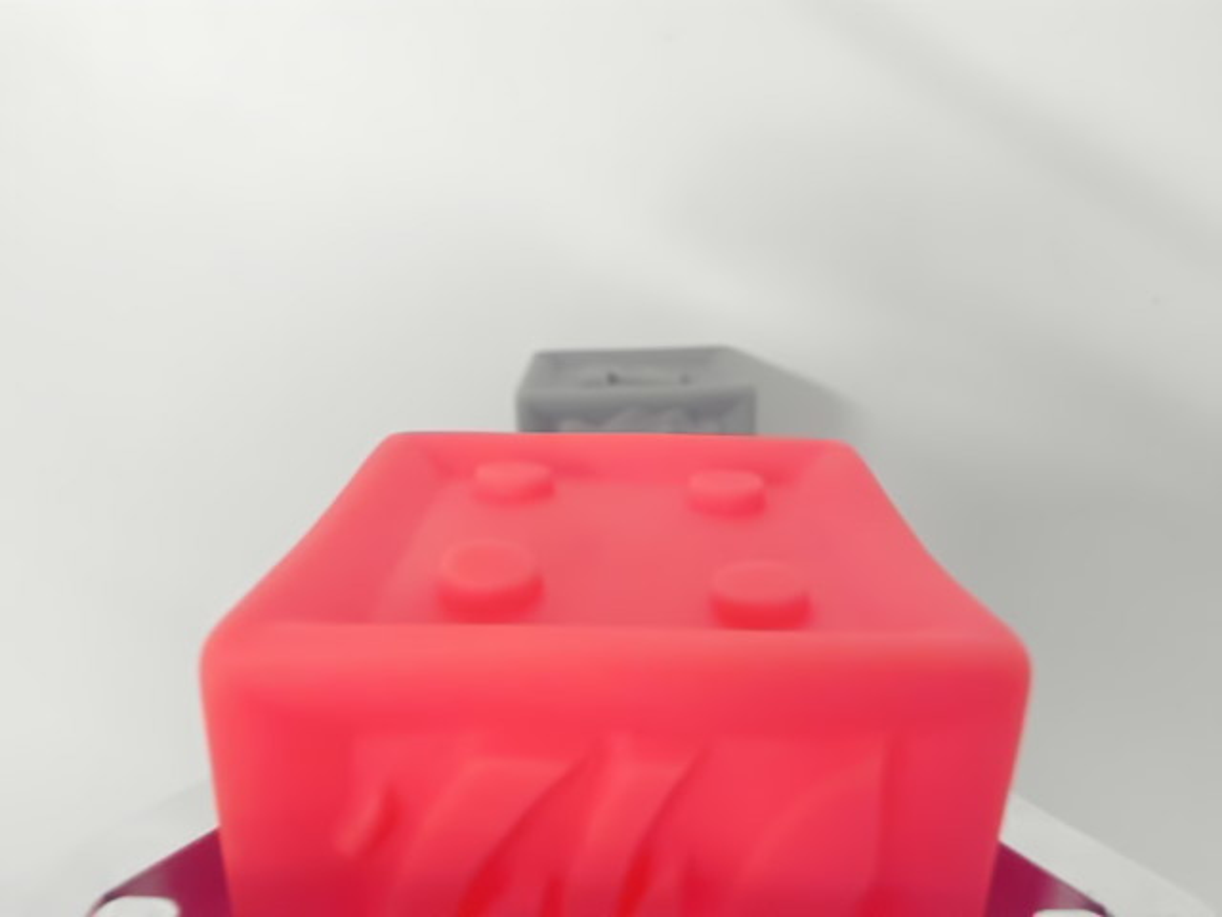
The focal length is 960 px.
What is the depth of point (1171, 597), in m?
0.28
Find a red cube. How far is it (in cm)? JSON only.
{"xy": [558, 677], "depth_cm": 6.7}
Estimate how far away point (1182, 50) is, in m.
0.24
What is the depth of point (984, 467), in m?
0.27
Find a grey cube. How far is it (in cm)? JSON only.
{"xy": [676, 390], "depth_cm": 21.4}
